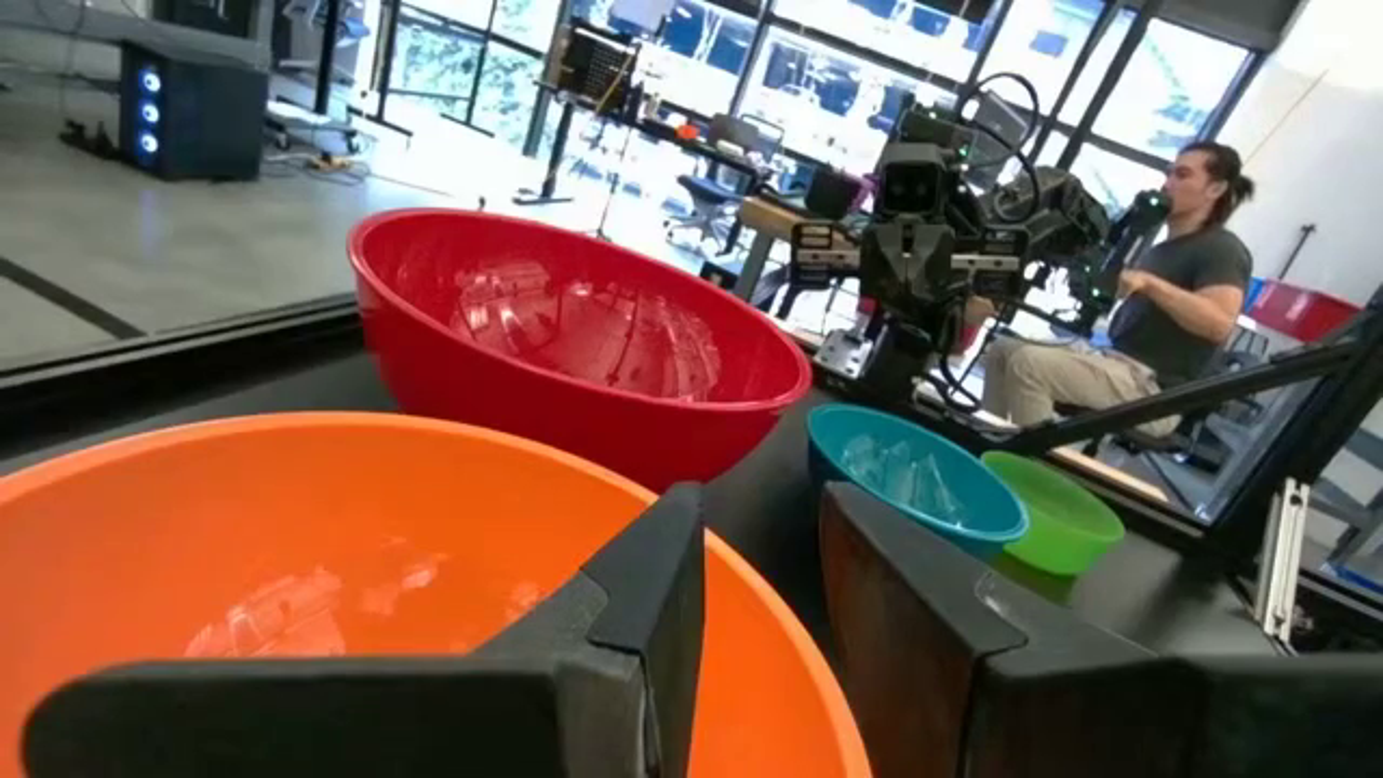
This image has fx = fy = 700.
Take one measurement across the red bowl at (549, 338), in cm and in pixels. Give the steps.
Actual size: about 20.9 cm
Edges: (358, 279), (778, 412)
Size in pixels = sqrt((778 - 358)^2 + (412 - 279)^2) = 441 px
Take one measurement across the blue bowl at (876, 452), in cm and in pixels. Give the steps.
Actual size: about 15.3 cm
Edges: (808, 427), (1024, 526)
Size in pixels = sqrt((1024 - 808)^2 + (526 - 427)^2) = 238 px
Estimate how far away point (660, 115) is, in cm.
359.6
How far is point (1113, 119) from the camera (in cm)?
382.2
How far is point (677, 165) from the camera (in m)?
3.655
